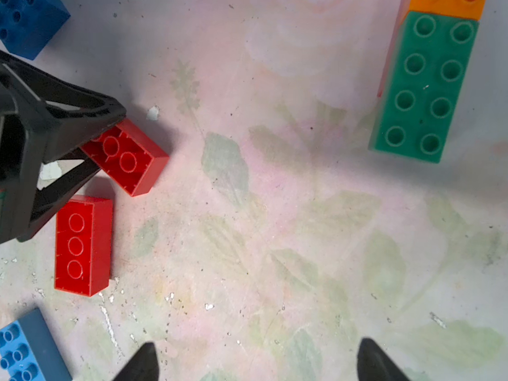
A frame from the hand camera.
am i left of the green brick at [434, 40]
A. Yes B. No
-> A
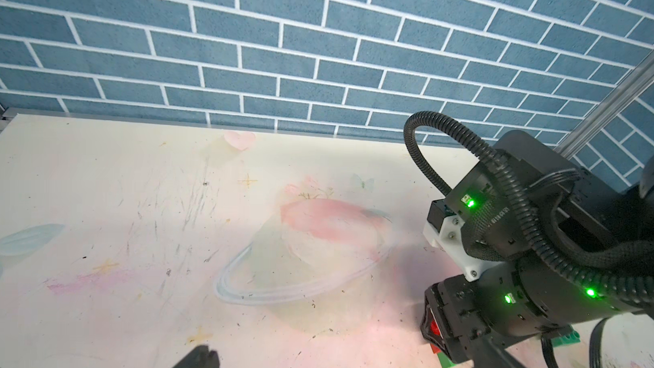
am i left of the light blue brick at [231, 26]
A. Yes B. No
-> B
